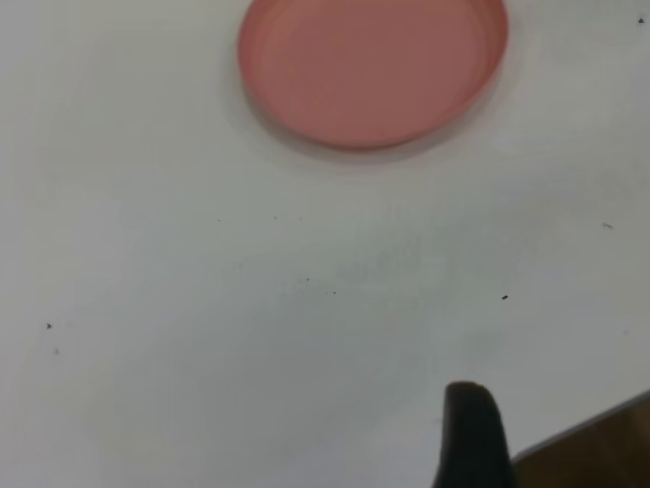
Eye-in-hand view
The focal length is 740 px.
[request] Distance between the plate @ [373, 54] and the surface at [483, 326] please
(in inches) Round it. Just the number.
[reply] 9
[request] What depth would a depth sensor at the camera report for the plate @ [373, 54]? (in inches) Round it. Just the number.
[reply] 22
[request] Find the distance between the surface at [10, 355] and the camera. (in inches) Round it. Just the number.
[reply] 19
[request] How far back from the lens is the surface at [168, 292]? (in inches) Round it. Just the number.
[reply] 19
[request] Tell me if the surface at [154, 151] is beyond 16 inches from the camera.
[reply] yes
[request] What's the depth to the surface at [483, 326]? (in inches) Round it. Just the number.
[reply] 18
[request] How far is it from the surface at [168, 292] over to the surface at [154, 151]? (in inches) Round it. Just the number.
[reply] 5
